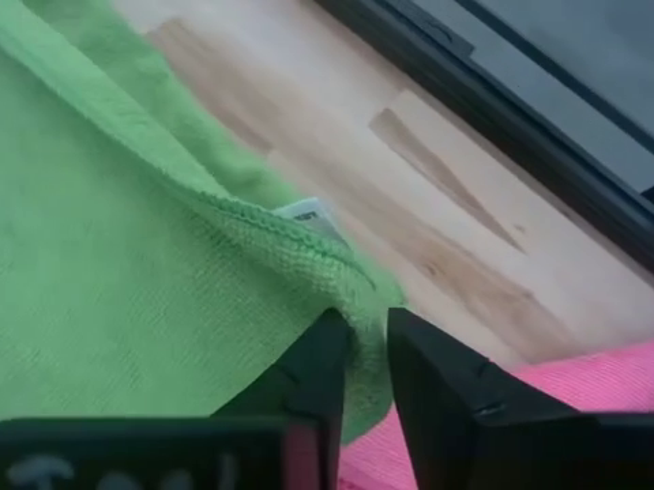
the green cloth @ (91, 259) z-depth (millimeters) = 167
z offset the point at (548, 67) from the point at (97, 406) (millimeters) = 1473
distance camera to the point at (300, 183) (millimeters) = 216
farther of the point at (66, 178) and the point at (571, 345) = point at (571, 345)
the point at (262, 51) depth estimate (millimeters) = 240
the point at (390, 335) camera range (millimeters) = 100
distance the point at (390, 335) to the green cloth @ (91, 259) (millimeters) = 124
